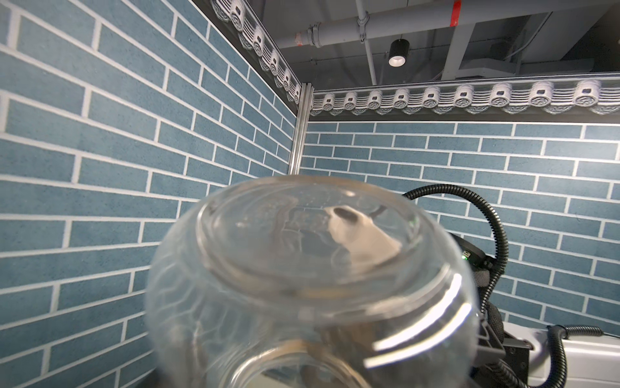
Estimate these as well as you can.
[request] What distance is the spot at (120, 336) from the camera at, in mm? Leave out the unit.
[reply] 378
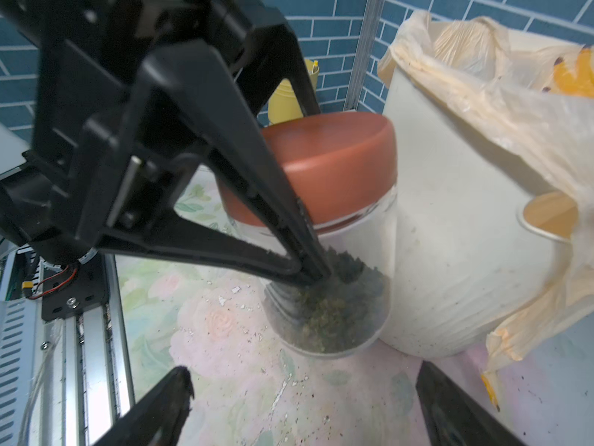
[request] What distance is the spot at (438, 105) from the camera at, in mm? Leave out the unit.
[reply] 170
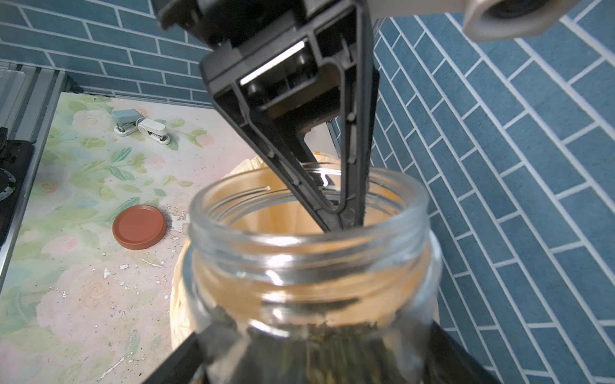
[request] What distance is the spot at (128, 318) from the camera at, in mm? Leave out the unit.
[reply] 366
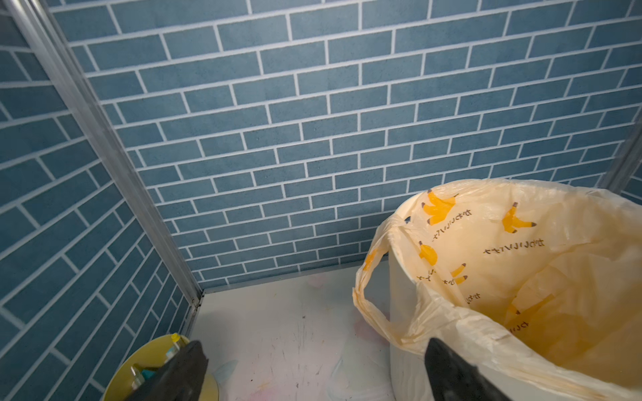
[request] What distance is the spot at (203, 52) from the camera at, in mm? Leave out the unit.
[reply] 393
